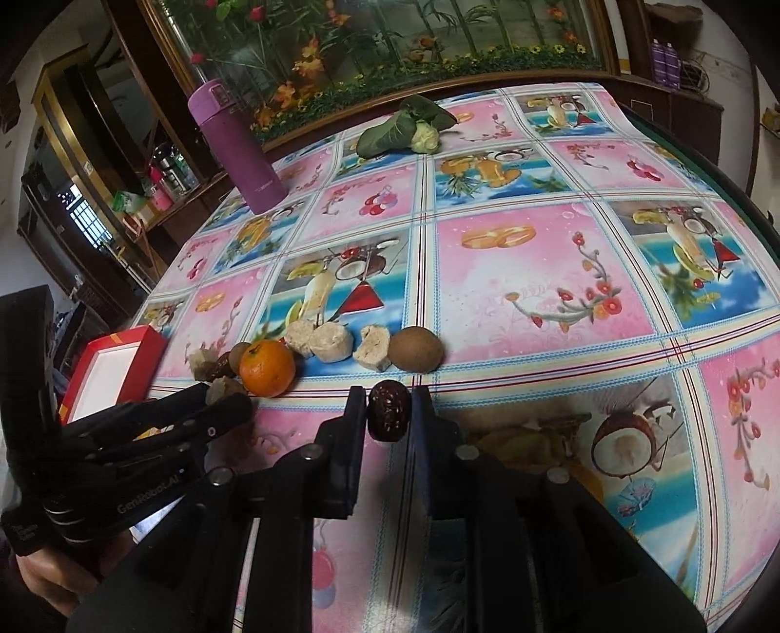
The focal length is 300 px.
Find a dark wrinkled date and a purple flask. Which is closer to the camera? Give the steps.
Dark wrinkled date: pixel (388, 399), depth ~ 11.6 cm
Purple flask: pixel (220, 120), depth ~ 28.7 cm
Comparison: 11.6 < 28.7
Closer: dark wrinkled date
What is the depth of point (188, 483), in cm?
9.0
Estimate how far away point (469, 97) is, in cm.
36.1
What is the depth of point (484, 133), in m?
0.332
